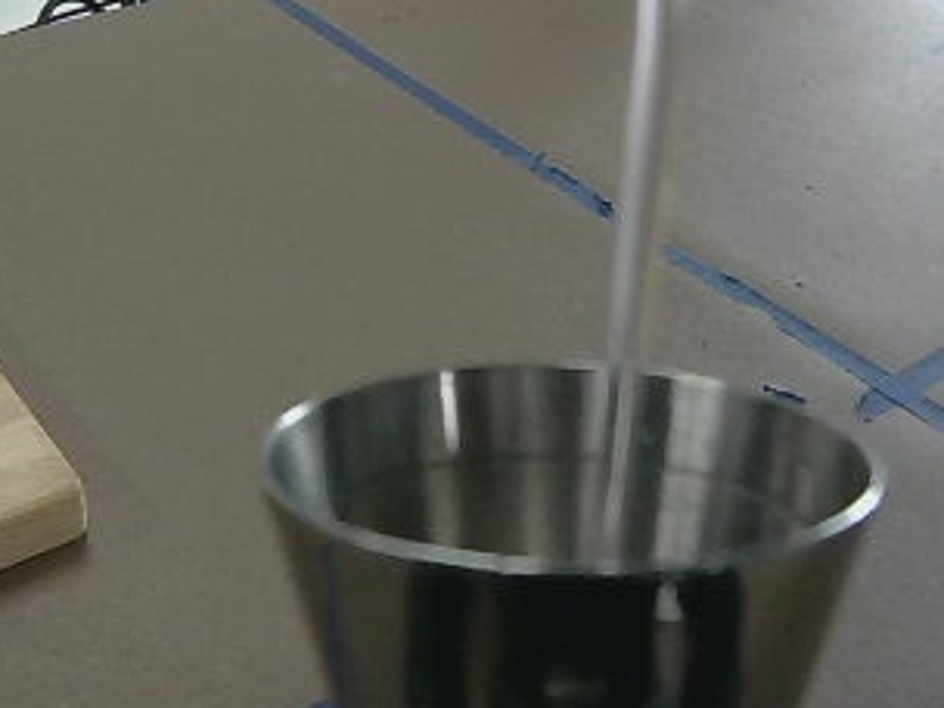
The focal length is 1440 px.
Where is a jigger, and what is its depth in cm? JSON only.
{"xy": [569, 672], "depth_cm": 11.5}
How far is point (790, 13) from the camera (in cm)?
73.1
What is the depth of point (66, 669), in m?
0.350
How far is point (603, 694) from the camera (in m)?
0.116
